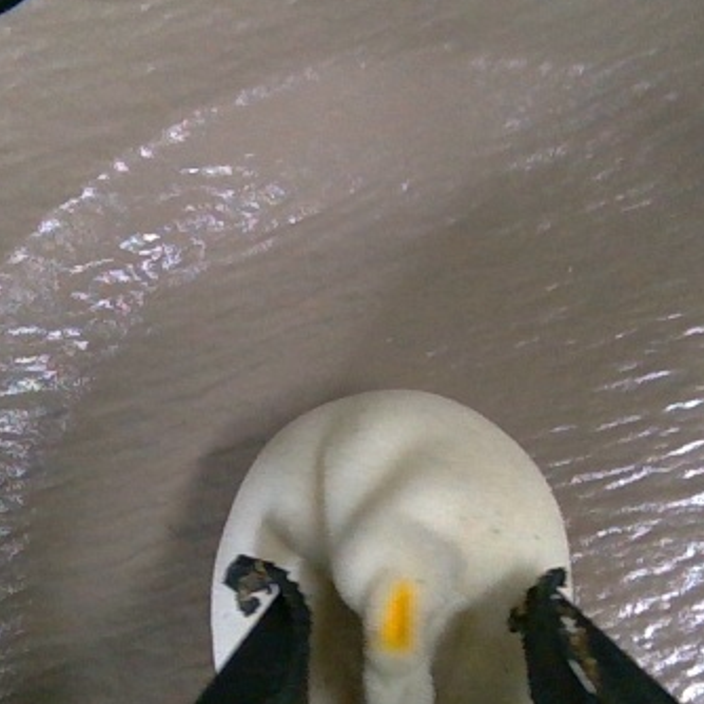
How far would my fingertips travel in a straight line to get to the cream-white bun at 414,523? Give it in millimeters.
13
